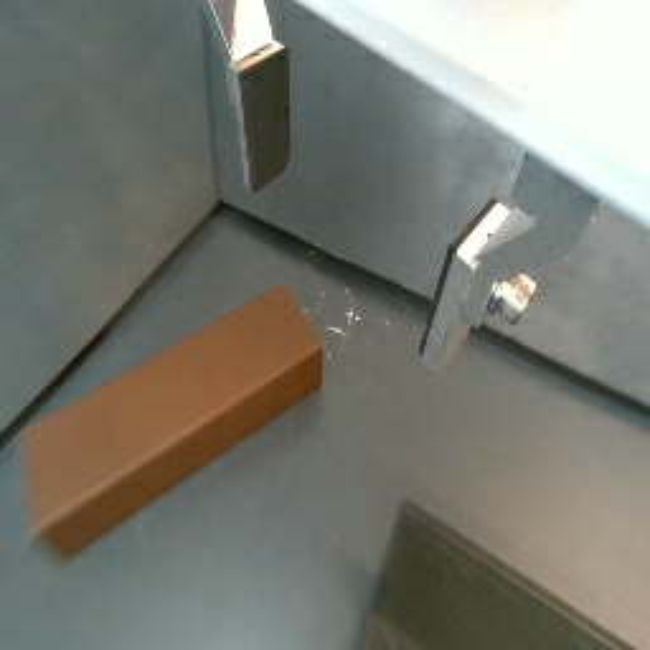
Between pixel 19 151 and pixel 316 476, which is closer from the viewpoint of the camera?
pixel 316 476

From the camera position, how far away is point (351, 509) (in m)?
0.205

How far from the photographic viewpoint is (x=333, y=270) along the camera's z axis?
29.6 cm

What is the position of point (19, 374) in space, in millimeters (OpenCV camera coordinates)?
(-172, 20, 226)

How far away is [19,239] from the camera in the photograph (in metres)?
0.233

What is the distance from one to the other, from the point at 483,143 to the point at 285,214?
0.142 meters

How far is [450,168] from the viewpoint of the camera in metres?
0.262

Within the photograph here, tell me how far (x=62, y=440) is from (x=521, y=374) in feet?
0.851

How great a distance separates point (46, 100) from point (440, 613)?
1.021 ft

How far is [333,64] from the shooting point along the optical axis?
0.292 meters

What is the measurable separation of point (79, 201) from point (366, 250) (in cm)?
19.2

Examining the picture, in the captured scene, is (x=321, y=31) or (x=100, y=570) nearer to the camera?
(x=100, y=570)

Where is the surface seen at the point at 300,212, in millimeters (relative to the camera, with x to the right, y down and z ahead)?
(-13, -65, 299)

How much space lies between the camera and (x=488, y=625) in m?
0.156

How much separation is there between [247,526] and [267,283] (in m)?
0.134

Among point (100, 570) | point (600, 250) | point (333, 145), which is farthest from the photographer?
point (333, 145)

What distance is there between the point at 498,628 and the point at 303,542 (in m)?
0.089

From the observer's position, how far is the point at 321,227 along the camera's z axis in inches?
11.53

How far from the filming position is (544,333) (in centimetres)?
24.1

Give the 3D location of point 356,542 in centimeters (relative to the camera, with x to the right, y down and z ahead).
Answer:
(1.9, 8.0, 19.6)

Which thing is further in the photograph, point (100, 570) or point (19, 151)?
point (19, 151)

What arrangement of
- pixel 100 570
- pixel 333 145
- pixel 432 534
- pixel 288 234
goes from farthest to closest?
pixel 288 234, pixel 333 145, pixel 100 570, pixel 432 534

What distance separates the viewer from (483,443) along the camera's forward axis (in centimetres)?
22.4
